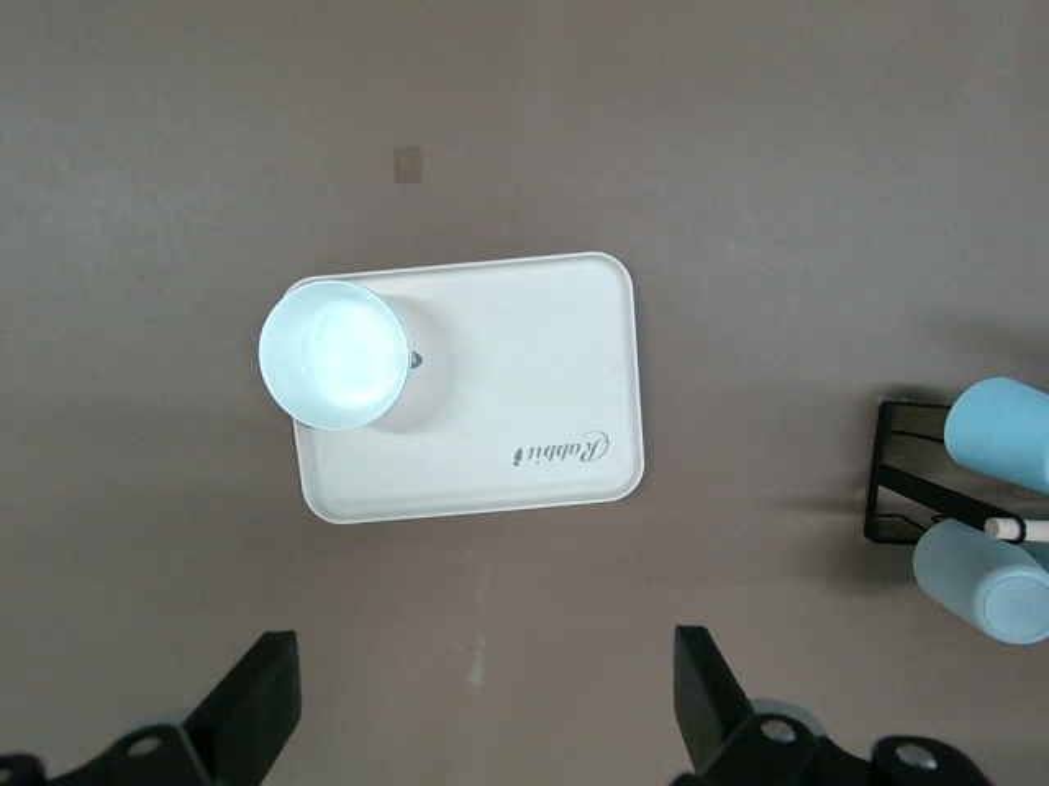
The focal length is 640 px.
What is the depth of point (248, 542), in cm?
58.0
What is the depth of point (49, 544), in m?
0.58
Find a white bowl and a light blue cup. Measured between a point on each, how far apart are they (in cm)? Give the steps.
White bowl: pixel (333, 343), depth ~ 53.9 cm
Light blue cup: pixel (995, 433), depth ~ 44.7 cm
Offset across the image ~ 50.3 cm
Depth offset = 53.9 - 44.7 = 9.2 cm
Distance = sqrt(offset across the image**2 + depth offset**2) = sqrt(50.3**2 + 9.2**2) = 51.1 cm
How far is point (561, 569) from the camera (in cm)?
58.5
